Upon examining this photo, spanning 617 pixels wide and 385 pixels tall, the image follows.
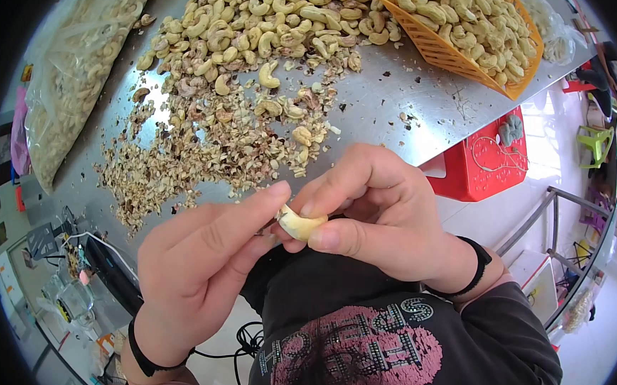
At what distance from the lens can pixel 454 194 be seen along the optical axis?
1.552 feet

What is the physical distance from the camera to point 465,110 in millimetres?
185

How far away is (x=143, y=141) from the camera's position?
0.669 ft

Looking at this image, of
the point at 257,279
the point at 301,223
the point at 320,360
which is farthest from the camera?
the point at 257,279

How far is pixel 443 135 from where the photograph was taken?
194 mm

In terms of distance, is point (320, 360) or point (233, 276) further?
point (320, 360)

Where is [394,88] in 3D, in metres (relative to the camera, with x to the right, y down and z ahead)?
(0.082, -0.104, 0.186)

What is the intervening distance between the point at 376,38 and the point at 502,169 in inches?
19.90

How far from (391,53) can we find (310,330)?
30.1 cm

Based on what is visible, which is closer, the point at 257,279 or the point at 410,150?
the point at 410,150

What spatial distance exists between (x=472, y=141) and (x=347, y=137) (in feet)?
1.293

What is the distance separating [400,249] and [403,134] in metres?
0.135

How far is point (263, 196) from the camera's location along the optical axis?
97mm

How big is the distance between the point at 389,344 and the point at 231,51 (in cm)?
30.3

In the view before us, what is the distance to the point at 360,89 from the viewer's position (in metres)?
0.188

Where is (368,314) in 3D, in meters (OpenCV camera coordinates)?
(0.062, 0.128, 0.197)

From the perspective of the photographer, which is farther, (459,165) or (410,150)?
(459,165)

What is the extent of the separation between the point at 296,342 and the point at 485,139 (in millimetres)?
557

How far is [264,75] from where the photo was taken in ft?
0.594

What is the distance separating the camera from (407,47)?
6.82 inches

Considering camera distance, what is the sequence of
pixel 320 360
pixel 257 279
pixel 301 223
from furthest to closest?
pixel 257 279 > pixel 320 360 > pixel 301 223

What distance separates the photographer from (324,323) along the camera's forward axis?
7.99 inches

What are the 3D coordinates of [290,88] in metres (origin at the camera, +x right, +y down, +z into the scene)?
(-0.017, -0.098, 0.190)
